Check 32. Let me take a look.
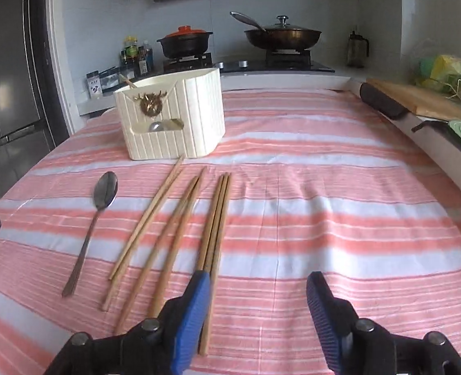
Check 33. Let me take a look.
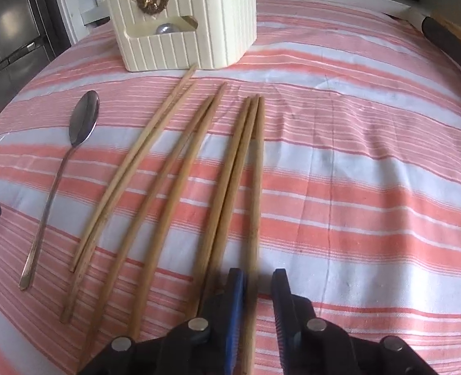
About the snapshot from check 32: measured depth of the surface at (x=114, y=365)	2.4 inches.
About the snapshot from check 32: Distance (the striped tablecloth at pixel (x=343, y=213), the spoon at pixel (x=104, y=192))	11.8 inches.
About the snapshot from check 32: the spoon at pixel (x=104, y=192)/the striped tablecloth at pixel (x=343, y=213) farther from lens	The spoon.
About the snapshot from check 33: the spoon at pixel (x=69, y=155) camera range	7.9 inches.
